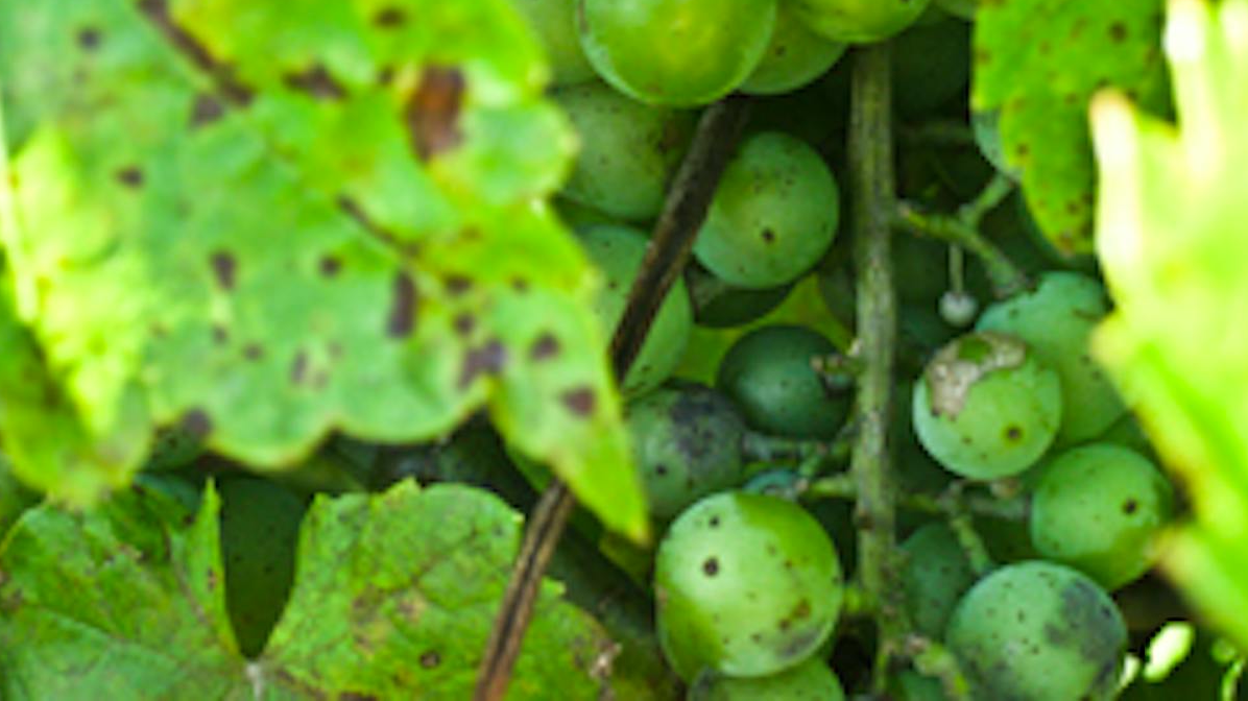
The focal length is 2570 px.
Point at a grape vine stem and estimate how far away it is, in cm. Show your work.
Pixel: (876, 342)
Endpoints: (870, 48), (880, 690)
Span in pixels = √((880 - 870)² + (690 - 48)²) = 642 px
Actual span ≈ 5.0 cm
Distance = focal length × actual span / span in pixels = 2570 × 5.0 / 642 = 20.0 cm
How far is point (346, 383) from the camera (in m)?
0.14
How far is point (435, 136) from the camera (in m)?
0.14
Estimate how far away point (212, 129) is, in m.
0.14
